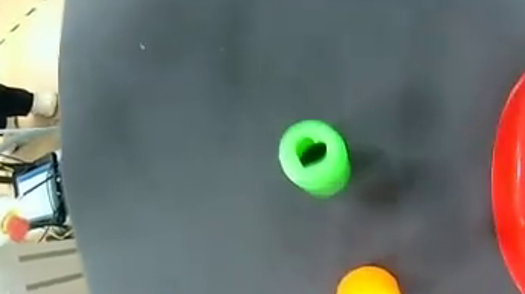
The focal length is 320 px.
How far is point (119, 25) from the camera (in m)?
0.184
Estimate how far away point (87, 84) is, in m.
0.187
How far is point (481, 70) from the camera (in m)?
0.149
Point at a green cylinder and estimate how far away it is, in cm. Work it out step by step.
Position in the image: (324, 162)
Edge pixels: (286, 173), (343, 144)
Span in the image = sqrt((343 - 286)**2 + (173 - 144)**2) = 64 px
Physical span ~ 2.2 cm
Depth = focal length * physical span / span in the image = 320 * 2.2 / 64 = 11.0 cm
